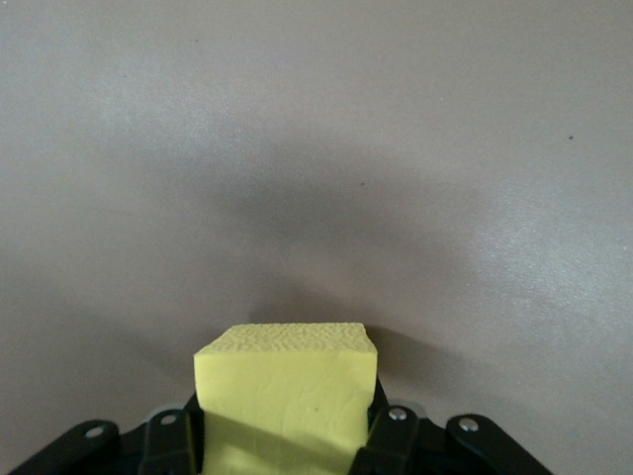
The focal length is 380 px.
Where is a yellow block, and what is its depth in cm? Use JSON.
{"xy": [284, 390], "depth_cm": 12.1}
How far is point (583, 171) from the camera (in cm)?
16.0
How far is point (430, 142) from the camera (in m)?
0.175
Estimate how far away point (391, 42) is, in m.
0.178
